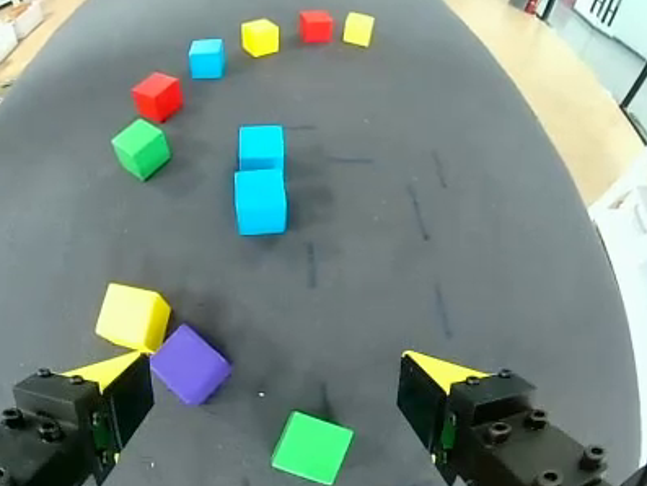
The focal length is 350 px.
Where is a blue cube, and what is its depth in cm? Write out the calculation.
Pixel: (261, 199)
Opposite edges: (260, 170), (260, 234)
Apparent span = 234 - 170 = 64 px
Physical span: about 4.0 cm
Distance from the camera = focal length * physical span / apparent span = 350 * 4.0 / 64 = 21.9 cm
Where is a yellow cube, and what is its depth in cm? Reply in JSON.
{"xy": [261, 36], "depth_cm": 31.5}
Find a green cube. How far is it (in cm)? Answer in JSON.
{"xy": [312, 447], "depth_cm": 13.7}
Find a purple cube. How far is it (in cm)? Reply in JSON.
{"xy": [191, 369], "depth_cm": 15.3}
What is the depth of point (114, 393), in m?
0.07
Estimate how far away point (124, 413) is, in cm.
7.9
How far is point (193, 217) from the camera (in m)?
0.23
